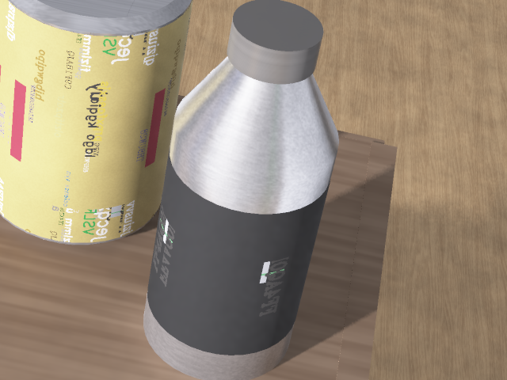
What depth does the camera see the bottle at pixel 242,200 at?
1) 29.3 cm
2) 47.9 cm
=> 2)
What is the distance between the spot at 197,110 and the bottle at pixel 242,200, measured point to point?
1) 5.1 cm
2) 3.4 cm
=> 2)
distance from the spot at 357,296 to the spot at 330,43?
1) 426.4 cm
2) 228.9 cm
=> 2)
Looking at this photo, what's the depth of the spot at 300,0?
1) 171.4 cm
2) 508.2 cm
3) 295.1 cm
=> 3)
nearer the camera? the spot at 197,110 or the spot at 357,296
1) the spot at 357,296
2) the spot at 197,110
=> 2)
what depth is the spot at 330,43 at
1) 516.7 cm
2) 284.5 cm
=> 2)
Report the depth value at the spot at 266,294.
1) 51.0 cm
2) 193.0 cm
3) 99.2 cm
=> 1)
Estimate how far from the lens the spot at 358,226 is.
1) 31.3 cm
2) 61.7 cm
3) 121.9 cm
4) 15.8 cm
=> 2)
